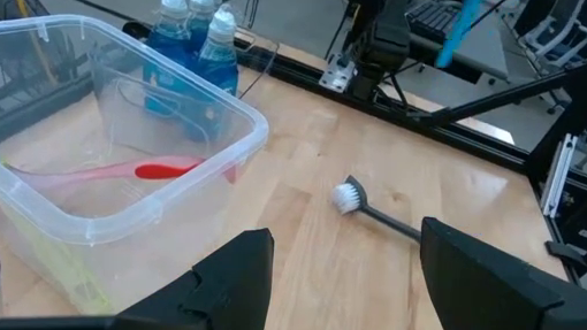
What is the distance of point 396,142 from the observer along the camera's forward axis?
0.657m

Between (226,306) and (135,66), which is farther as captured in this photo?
(135,66)

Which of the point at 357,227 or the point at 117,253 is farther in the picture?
the point at 357,227

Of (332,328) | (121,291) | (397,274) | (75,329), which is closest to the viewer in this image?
(75,329)

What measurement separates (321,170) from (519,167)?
1.361 feet

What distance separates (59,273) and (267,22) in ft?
10.128

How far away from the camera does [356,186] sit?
472 millimetres

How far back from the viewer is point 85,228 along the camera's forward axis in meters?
0.200

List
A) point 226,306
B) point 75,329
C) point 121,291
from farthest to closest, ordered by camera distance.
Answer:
point 121,291 > point 226,306 > point 75,329

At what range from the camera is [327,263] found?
0.410 m

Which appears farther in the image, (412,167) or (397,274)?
(412,167)

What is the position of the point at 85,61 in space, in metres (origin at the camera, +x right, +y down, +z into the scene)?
(-0.223, -0.111, 0.407)

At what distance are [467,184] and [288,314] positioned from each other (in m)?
0.408

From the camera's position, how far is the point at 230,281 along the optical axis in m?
0.071

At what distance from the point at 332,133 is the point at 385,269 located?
26.6 centimetres

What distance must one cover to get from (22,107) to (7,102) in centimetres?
2.6

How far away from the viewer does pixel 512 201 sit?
1.984 ft

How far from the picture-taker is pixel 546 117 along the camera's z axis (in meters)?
3.137

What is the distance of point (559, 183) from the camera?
61.5 cm

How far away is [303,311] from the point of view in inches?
14.12

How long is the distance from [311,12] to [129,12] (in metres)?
1.666

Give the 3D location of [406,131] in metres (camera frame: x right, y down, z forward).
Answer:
(0.216, -0.063, 0.699)

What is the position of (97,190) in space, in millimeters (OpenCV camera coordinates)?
(-211, 28, 408)
